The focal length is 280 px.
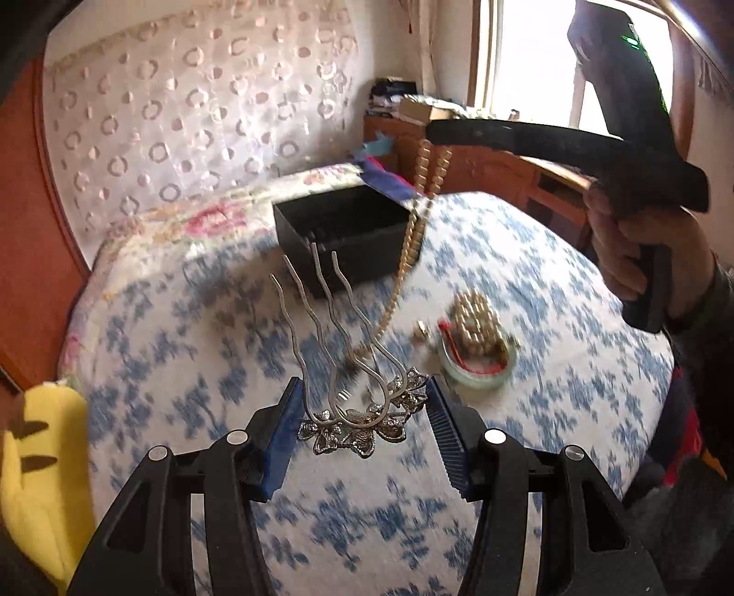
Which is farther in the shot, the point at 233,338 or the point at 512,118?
the point at 512,118

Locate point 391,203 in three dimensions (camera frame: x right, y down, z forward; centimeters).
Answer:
(2.8, -12.7, 31.3)

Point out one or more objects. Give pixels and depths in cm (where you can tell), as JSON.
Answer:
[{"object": "black box", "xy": [339, 239]}, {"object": "blue-flowered bedspread", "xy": [183, 349], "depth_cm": 22.0}, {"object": "pearl necklace", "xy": [412, 239]}, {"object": "silver hair comb", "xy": [353, 422], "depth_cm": 11.7}, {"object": "cluttered wooden dresser", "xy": [481, 161], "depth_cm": 131.0}]

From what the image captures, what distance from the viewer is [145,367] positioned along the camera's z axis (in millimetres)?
200

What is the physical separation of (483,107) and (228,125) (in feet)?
5.956

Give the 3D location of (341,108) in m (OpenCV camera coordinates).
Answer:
(-0.196, -1.584, 1.775)

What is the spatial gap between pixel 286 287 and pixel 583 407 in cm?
31.2

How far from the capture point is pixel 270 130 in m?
1.653

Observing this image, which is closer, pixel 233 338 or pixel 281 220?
pixel 233 338

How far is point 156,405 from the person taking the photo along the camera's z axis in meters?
0.177

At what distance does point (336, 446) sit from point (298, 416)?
23 mm

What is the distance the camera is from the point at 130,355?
0.207 metres

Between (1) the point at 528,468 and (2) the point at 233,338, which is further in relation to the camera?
(2) the point at 233,338

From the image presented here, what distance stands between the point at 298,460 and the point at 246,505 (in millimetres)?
126

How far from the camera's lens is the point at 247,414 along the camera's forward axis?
184 mm

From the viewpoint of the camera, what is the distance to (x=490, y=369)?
8.54 inches

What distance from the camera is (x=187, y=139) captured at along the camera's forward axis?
4.411 feet

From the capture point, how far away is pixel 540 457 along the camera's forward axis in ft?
0.217
